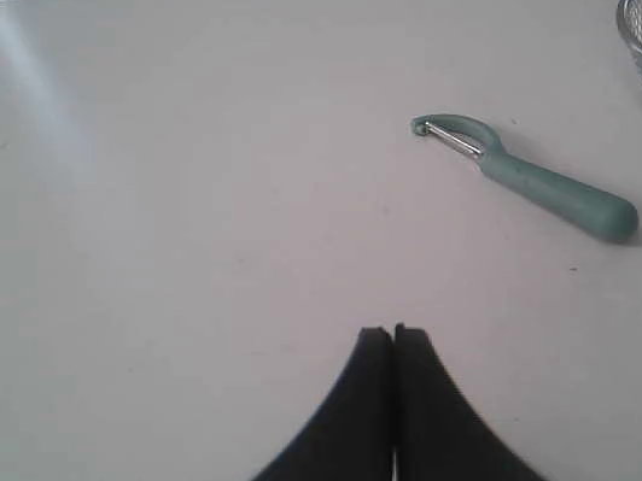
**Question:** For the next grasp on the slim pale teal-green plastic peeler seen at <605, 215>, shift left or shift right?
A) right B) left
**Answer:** A) right

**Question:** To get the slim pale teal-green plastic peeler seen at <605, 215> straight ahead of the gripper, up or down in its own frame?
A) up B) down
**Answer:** B) down

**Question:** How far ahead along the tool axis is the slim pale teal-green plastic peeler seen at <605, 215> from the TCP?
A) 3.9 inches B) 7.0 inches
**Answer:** B) 7.0 inches

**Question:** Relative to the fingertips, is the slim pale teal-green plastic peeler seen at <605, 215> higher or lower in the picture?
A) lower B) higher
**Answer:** B) higher

